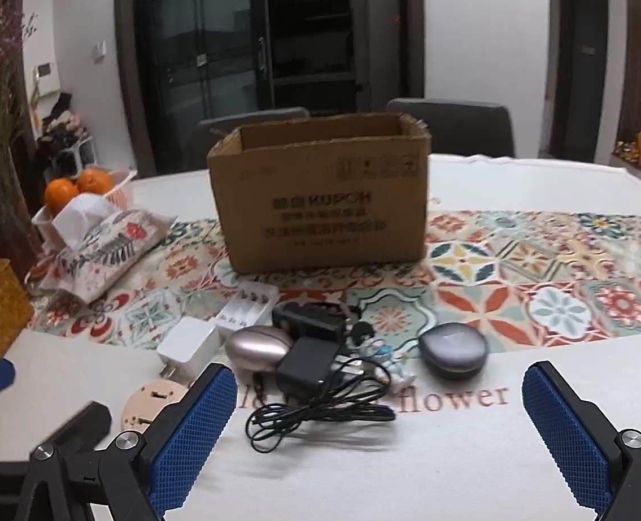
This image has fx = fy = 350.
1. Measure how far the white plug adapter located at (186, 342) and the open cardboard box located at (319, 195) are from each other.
19.4 cm.
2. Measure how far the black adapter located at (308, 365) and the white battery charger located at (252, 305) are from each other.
12.5 cm.
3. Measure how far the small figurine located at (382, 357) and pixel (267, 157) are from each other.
21.5 cm.
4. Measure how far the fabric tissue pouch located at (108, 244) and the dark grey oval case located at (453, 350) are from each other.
45.6 cm.
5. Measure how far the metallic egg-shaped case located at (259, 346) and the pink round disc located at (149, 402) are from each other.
10.4 cm.
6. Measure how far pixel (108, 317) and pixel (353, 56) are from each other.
171.1 cm.
